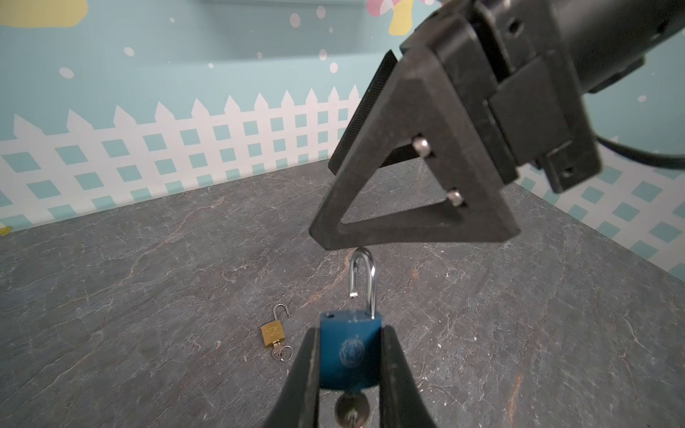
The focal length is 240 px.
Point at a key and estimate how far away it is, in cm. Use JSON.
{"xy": [352, 407], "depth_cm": 8.9}
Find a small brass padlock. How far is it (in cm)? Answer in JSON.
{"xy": [273, 332], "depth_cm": 30.0}
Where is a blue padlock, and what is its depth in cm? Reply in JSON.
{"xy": [350, 352], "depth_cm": 9.1}
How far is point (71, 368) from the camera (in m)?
0.27
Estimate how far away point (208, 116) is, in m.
0.49
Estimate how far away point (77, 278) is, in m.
0.34
